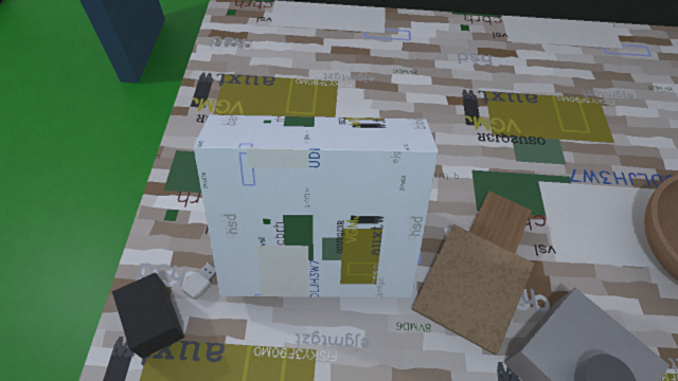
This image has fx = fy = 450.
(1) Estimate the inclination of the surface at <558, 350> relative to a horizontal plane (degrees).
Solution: 0
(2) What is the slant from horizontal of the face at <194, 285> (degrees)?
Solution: 2
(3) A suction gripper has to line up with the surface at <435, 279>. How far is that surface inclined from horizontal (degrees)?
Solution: 10
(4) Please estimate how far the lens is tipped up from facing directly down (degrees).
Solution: 33
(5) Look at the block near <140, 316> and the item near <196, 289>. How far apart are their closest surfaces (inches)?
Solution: 0.5
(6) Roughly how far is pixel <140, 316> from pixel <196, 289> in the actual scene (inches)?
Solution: 1.9
